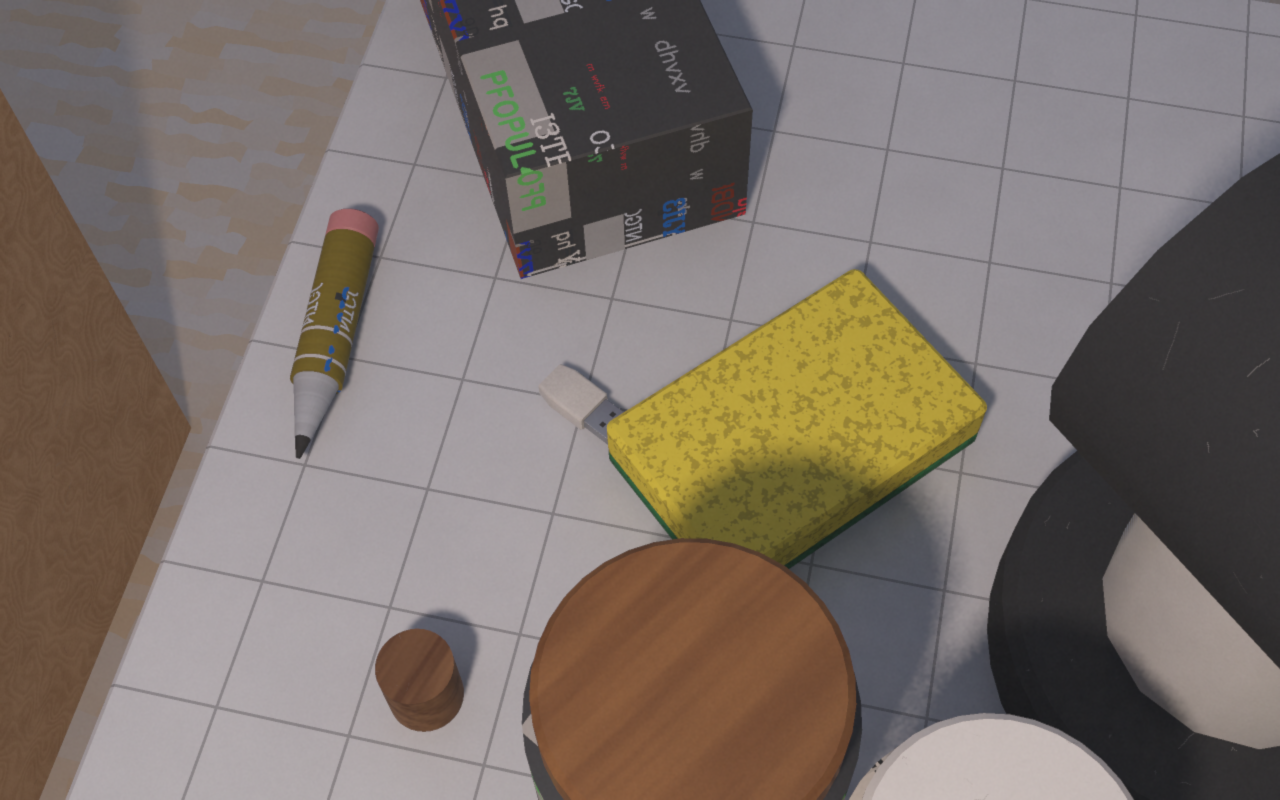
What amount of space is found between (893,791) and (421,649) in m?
0.184

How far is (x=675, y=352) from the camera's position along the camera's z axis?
1.882 feet

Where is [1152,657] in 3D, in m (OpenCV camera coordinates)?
(0.149, 0.075, 0.456)

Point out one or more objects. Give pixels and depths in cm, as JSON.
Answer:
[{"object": "marker", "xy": [331, 319], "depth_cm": 56.2}, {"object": "sponge", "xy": [797, 426], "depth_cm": 53.0}]

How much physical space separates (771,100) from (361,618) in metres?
0.264

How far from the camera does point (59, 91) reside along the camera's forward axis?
1485 mm

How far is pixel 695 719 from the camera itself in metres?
0.355

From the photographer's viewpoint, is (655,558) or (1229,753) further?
(1229,753)

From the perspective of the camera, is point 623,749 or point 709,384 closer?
point 623,749

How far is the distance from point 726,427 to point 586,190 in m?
0.100

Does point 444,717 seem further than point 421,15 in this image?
No

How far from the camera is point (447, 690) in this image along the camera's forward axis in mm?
487

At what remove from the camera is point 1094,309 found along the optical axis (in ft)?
1.902

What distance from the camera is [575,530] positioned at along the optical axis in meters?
0.540

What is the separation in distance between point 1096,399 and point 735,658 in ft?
0.362

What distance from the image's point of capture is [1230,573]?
1.216ft

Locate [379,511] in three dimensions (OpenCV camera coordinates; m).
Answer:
(-0.090, 0.039, 0.544)

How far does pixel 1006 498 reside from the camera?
54.3cm
